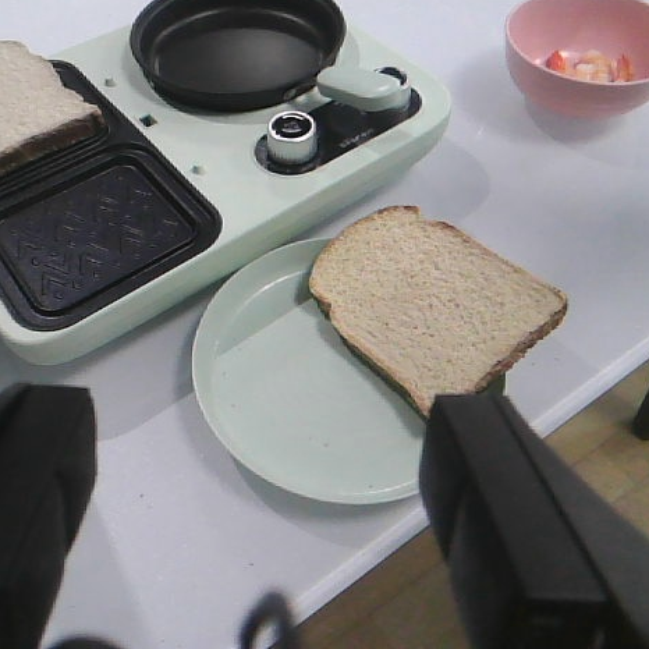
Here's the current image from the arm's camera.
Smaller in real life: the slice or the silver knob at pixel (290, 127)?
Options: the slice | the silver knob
the silver knob
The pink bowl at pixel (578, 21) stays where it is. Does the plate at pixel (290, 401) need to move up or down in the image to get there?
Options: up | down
up
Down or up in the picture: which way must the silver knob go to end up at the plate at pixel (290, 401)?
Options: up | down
down
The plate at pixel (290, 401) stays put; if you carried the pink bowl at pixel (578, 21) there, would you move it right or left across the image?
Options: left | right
left
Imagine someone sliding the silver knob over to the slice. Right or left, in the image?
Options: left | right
right
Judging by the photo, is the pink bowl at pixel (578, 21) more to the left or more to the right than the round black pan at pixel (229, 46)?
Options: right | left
right
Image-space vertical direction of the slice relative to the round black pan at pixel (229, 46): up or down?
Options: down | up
down
